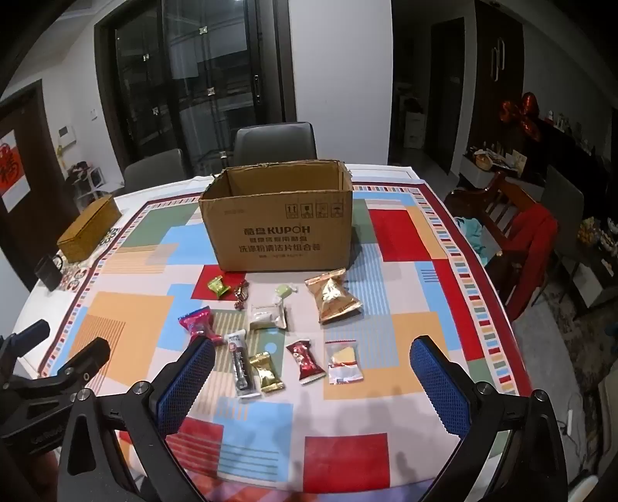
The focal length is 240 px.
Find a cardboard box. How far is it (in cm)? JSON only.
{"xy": [269, 216], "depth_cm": 33.9}
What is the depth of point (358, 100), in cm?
117.4
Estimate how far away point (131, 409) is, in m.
0.049
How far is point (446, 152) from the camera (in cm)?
242.7
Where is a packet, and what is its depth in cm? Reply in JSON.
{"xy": [333, 302], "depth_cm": 33.8}
